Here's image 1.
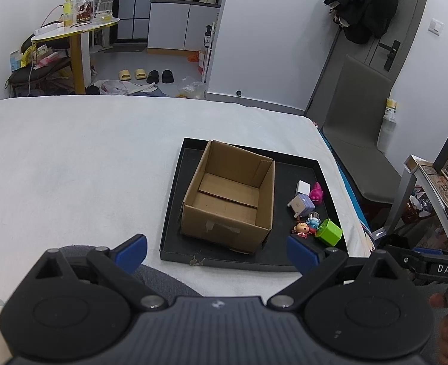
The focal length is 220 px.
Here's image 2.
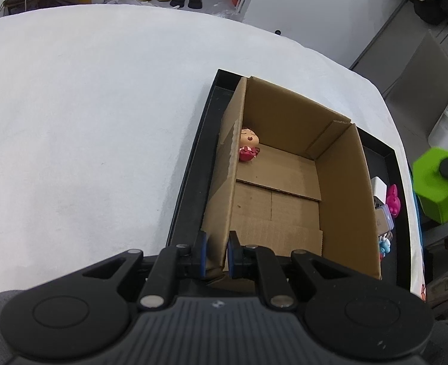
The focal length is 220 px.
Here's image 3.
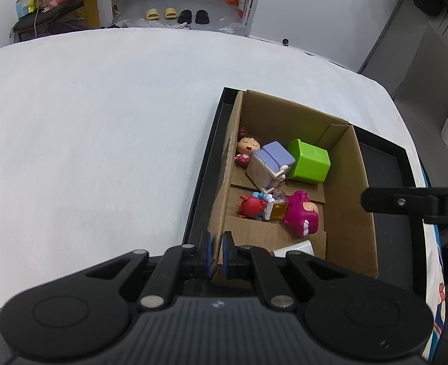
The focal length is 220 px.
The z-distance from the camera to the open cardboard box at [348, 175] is 9 inches.
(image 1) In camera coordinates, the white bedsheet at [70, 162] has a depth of 20 inches.
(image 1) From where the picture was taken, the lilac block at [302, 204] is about 20 inches away.
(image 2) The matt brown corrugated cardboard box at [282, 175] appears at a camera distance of 11 inches.
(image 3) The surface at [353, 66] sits 53 inches from the camera.
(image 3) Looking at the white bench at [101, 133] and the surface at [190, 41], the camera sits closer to the white bench at [101, 133].
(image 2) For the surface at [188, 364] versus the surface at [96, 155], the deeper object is the surface at [96, 155].
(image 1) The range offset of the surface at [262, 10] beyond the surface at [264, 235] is 33 inches.
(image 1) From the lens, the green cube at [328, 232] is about 18 inches away.
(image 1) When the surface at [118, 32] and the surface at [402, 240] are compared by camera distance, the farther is the surface at [118, 32].
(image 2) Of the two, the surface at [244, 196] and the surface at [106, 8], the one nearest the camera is the surface at [244, 196].
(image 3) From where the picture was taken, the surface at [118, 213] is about 10 inches away.
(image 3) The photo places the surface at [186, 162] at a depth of 12 inches.
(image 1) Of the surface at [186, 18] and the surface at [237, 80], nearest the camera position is the surface at [237, 80].
